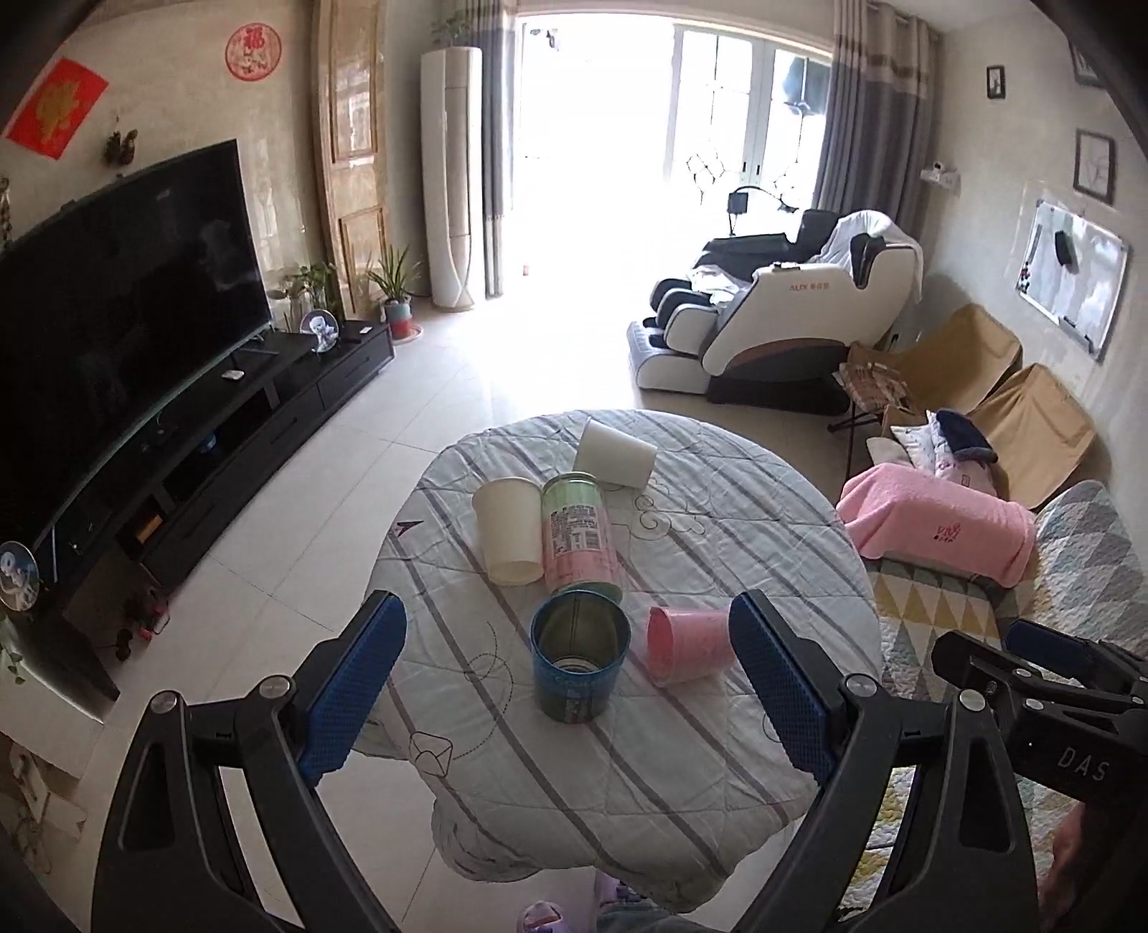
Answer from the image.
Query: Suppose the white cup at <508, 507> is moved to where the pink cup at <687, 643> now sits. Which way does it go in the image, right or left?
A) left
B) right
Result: B
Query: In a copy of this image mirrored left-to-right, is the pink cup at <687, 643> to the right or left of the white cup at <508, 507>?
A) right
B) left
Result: B
